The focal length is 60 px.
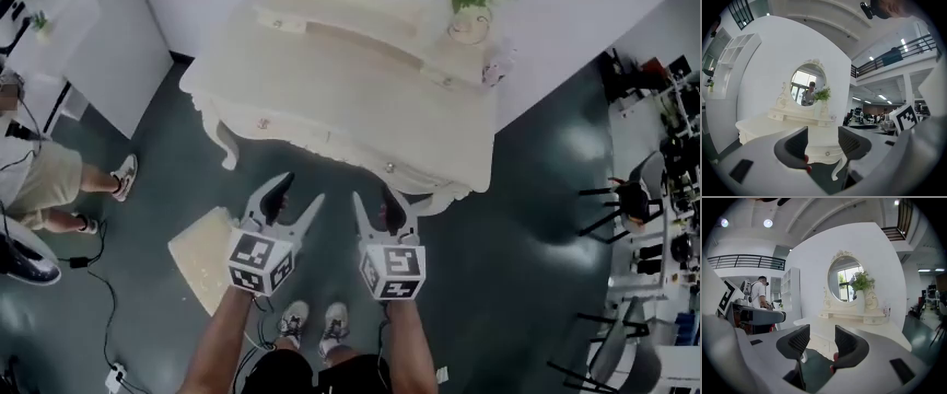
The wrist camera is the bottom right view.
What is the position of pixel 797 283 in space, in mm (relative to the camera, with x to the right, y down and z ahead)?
(-685, -338, 1449)

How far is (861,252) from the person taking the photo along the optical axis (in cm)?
49.0

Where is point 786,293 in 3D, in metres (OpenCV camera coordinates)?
(-1.137, -0.108, 1.594)

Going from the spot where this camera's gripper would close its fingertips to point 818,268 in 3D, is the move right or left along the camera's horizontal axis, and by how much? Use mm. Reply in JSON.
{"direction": "left", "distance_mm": 82}

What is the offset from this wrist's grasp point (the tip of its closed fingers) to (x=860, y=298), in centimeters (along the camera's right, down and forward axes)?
(34.2, -3.3, 36.6)

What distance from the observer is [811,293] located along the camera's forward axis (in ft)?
3.647

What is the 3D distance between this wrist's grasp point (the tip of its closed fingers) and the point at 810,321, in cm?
58.3

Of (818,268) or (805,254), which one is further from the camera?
(805,254)

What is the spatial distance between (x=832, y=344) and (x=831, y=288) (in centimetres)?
63.1

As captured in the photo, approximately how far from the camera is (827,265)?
2.666ft

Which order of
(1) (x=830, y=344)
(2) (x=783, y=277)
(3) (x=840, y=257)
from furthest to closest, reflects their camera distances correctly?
(2) (x=783, y=277)
(3) (x=840, y=257)
(1) (x=830, y=344)

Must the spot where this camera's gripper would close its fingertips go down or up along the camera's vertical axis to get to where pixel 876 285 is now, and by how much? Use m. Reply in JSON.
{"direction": "up", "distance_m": 0.158}

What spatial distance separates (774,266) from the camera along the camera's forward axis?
2619 millimetres

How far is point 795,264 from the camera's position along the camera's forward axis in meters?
1.728

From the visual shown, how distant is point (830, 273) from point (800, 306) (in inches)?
45.37

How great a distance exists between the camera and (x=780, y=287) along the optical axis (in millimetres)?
3805

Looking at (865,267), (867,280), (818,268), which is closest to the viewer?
(867,280)

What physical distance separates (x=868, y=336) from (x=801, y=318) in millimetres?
1506

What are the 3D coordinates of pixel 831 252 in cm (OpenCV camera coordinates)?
(12.0, -66.5, 74.5)

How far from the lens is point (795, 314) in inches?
52.26

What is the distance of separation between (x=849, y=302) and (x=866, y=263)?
0.462 meters

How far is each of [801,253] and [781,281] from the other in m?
1.248

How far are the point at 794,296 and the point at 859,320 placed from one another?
1398mm

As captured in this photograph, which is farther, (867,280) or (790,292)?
(790,292)

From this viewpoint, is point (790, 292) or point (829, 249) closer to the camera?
point (829, 249)

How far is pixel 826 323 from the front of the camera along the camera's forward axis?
1.805 feet

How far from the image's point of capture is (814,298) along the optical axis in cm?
106.3
